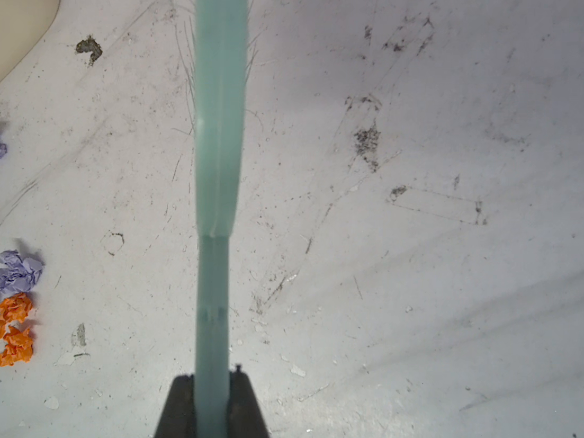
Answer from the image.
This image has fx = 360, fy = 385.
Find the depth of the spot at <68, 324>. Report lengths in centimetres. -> 29.5 cm
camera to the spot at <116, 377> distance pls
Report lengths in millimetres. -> 287 mm
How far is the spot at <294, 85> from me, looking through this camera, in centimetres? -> 25.7 cm
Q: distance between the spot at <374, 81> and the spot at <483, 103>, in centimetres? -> 6.2 cm
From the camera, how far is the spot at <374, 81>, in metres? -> 0.249 m
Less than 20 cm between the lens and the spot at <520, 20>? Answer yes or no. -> no
